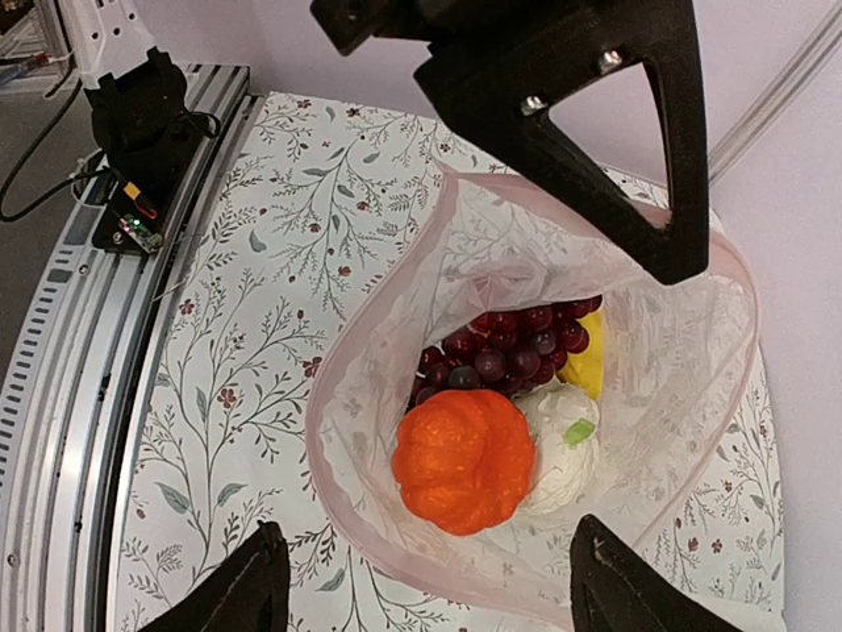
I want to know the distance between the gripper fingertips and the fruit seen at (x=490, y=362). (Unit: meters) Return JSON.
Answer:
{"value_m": 0.182}
